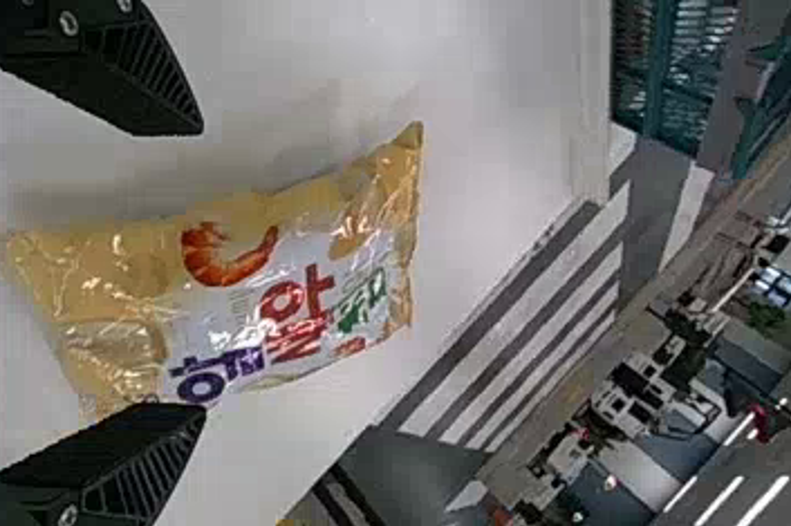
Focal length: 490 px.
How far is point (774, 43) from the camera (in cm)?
33.4
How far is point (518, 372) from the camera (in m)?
4.377
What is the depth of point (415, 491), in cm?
452.8
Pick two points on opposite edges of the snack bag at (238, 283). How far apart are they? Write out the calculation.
Real span ~ 22.7 cm
Opposite edges: (51, 335), (414, 236)
Span in pixels = sqrt((414 - 51)**2 + (335 - 236)**2) = 376 px
